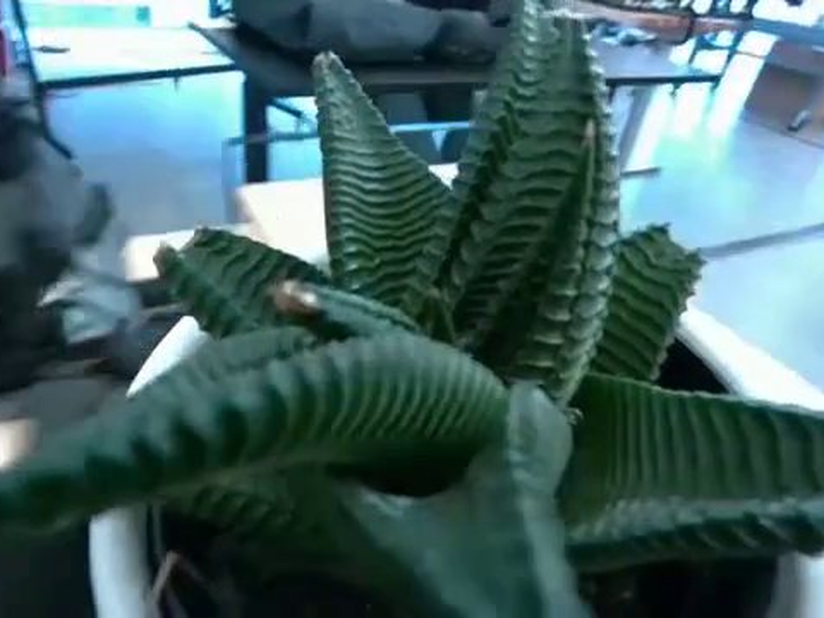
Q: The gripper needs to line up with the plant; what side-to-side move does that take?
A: 7 mm to the left.
